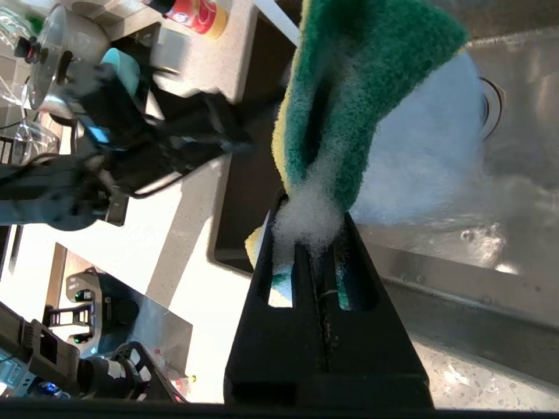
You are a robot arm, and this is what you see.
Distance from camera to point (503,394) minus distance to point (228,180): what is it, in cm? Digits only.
-27.6
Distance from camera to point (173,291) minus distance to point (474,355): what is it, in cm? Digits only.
29.4
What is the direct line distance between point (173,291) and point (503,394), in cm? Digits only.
47.9
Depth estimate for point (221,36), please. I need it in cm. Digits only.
62.1
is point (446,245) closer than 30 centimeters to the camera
no
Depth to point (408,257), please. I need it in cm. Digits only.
58.4
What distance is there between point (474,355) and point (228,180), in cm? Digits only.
39.4
